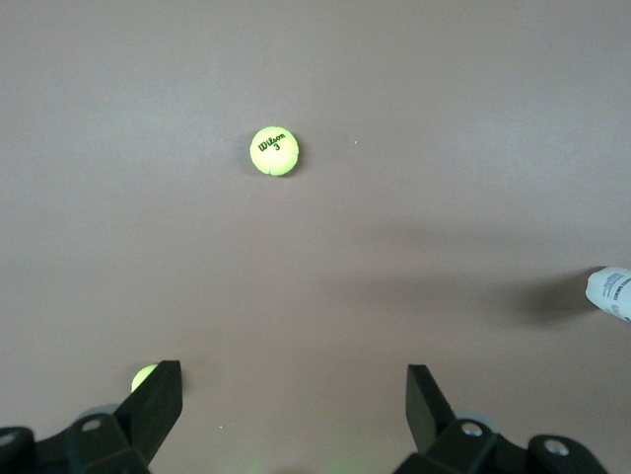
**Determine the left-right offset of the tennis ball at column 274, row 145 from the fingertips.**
Best guess: 5.0 cm to the left.

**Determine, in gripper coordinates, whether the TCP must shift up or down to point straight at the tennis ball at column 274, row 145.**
Move the gripper up.

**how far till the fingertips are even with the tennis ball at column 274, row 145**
Still 37.3 cm.

